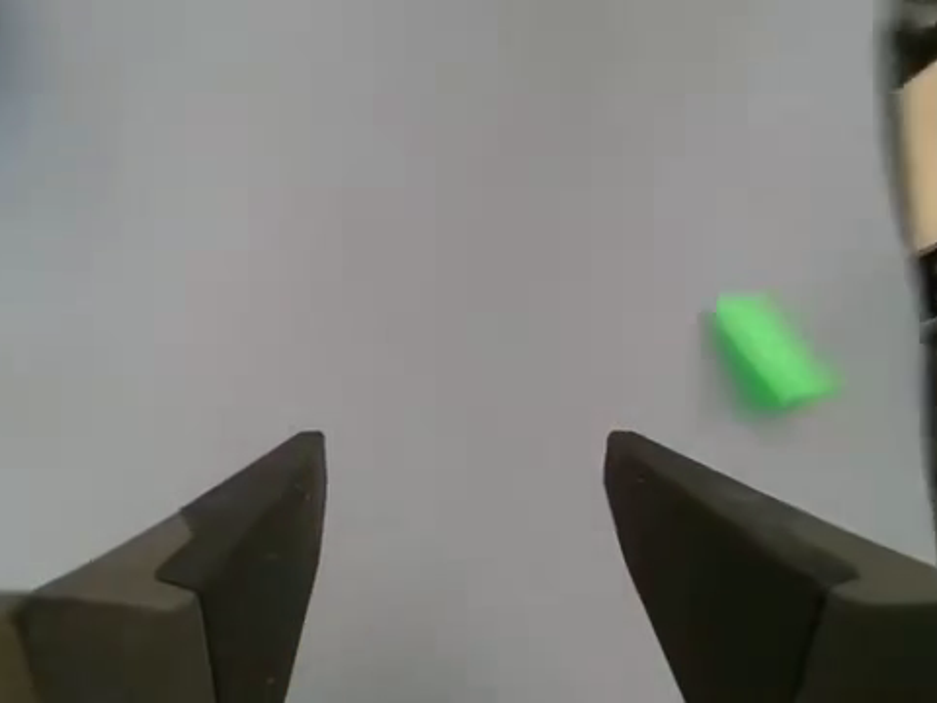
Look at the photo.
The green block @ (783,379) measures 3.6 cm across.
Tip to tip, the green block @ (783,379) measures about 6.2 cm.
